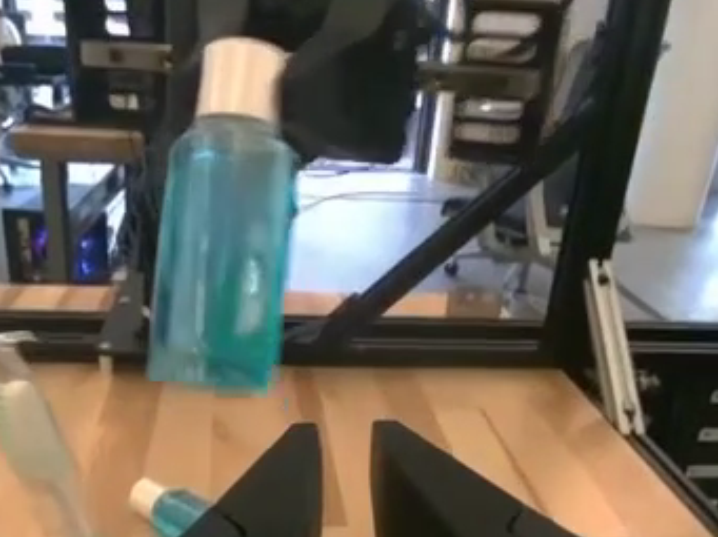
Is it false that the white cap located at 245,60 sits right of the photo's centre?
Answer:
yes
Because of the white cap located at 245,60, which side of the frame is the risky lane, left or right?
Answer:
left
